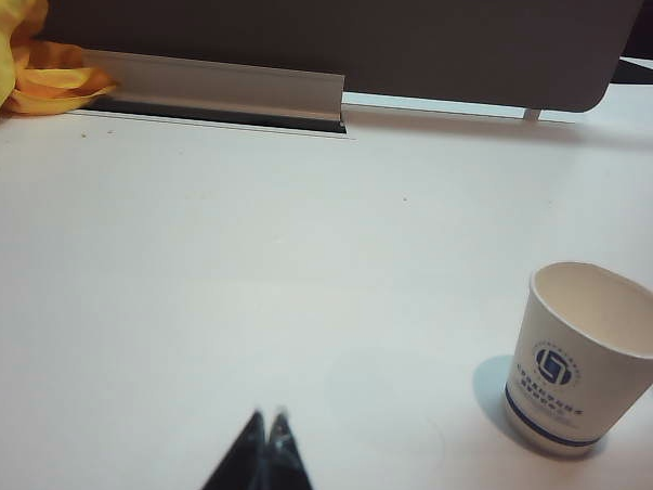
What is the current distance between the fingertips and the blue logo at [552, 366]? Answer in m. 0.195 m.
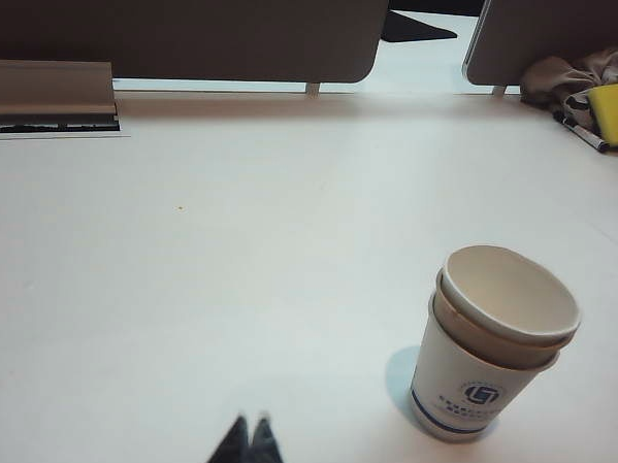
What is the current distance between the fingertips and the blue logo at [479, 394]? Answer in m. 0.213 m.
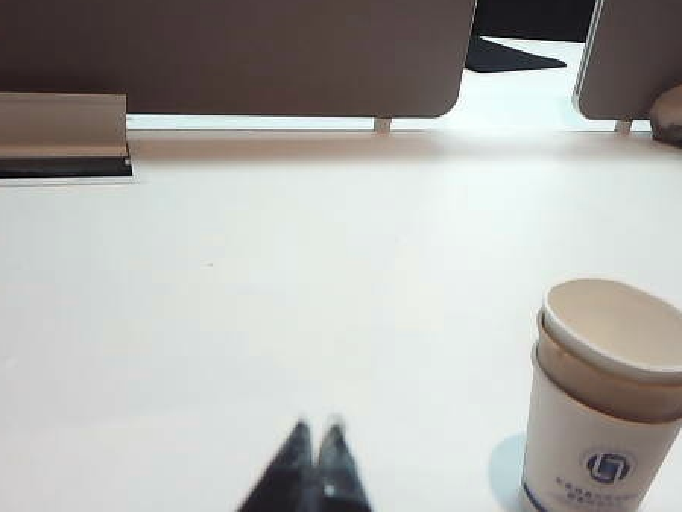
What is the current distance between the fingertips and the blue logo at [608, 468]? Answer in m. 0.252 m.
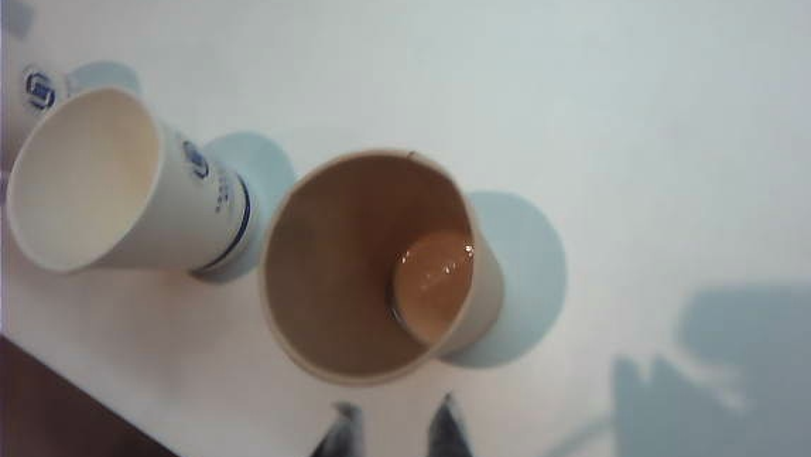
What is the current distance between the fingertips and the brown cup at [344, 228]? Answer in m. 0.158 m.
